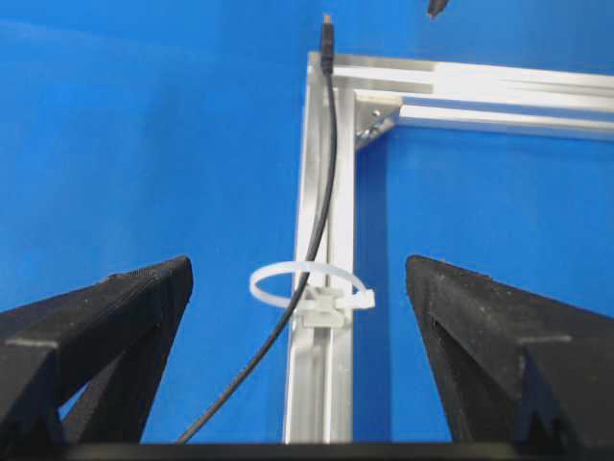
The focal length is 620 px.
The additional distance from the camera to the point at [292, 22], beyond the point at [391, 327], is 0.11 m.
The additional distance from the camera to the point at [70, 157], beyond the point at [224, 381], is 0.06 m.
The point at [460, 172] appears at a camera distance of 0.38 m.
